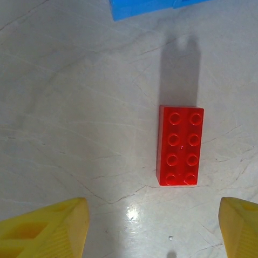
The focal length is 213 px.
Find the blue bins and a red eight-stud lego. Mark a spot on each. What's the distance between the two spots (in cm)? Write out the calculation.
Blue bins: pixel (144, 7), depth ≈ 12.6 cm
Red eight-stud lego: pixel (179, 145), depth ≈ 16.3 cm
Gap across the image ≈ 8.9 cm
Depth gap = 16.3 − 12.6 = 3.7 cm
Total distance = √(gap across the image² + depth gap²) = √(8.9² + 3.7²) = 9.6 cm
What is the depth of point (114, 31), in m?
0.16
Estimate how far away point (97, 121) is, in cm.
17.1
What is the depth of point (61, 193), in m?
0.18
